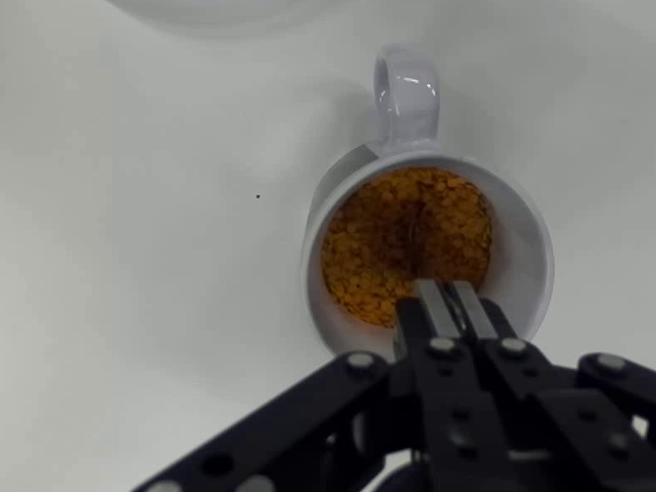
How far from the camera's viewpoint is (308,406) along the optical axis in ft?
0.342

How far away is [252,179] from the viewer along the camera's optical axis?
0.948 feet

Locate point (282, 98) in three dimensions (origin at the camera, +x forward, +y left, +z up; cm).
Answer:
(27.9, 2.2, 7.2)

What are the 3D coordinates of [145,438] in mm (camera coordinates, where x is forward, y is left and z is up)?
(324, 103, -109)

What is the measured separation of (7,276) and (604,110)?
0.315 m

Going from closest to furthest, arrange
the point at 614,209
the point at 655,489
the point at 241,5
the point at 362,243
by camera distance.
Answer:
the point at 655,489, the point at 362,243, the point at 241,5, the point at 614,209

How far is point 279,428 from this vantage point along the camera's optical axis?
0.323ft

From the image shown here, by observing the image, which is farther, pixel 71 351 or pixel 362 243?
pixel 71 351

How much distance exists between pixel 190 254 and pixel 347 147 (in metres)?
0.098

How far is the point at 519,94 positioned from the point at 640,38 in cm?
6.2

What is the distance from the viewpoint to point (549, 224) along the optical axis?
11.63 inches

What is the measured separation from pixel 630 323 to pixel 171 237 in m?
0.248

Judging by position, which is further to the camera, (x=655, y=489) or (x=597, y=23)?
(x=597, y=23)

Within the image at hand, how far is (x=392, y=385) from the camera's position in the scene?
0.118 meters

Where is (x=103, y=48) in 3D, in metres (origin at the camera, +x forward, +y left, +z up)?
(0.274, 0.107, 0.094)

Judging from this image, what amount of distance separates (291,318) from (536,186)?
145 millimetres

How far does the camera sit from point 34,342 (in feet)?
1.014

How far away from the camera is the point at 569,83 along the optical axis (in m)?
0.278

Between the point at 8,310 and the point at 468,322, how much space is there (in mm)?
262

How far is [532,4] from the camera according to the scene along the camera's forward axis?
0.885 feet

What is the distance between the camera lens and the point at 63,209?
0.292m

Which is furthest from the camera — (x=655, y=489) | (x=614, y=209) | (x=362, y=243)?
(x=614, y=209)

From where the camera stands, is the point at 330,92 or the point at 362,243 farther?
the point at 330,92
